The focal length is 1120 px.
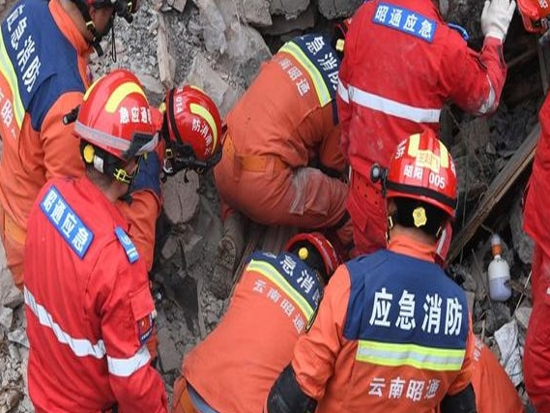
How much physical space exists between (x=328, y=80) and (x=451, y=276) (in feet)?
5.07

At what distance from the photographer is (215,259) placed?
21.9ft

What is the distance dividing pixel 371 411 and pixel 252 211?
2.45m

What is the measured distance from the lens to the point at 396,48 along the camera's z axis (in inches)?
225

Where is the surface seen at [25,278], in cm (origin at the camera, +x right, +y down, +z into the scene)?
(-105, 30, 474)

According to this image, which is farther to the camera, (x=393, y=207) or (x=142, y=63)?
(x=142, y=63)

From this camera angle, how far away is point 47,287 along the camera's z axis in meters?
4.55

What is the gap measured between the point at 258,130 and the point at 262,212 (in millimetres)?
495

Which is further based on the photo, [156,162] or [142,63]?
[142,63]

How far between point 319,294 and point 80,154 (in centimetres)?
143

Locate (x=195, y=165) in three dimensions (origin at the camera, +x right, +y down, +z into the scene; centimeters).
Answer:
(-40, -21, 569)

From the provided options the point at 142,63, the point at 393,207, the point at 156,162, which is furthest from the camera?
the point at 142,63

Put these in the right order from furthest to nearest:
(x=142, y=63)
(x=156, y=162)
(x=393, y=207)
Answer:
(x=142, y=63)
(x=156, y=162)
(x=393, y=207)

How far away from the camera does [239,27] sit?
681 centimetres

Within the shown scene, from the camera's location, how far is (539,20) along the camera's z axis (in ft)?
16.7

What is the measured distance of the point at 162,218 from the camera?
21.3ft

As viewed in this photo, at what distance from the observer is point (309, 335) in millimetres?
4125

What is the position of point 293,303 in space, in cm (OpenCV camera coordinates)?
(9, 48, 555)

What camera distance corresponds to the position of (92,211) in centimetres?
449

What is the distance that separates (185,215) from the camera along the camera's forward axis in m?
6.58

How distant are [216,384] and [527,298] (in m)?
2.14

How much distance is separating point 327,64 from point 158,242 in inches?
56.4

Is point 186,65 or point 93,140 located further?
point 186,65
